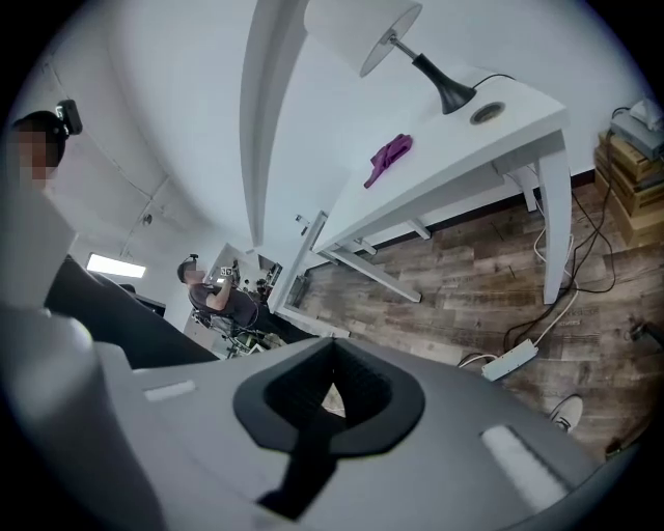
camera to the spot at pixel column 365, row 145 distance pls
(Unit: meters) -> 0.714
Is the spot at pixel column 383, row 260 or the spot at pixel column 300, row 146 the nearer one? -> spot at pixel column 300, row 146
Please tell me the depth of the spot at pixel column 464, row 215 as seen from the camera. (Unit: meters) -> 0.808
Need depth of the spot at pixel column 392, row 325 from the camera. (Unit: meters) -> 1.018
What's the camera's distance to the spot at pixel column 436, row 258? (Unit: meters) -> 0.954
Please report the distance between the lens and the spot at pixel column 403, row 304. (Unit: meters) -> 1.032
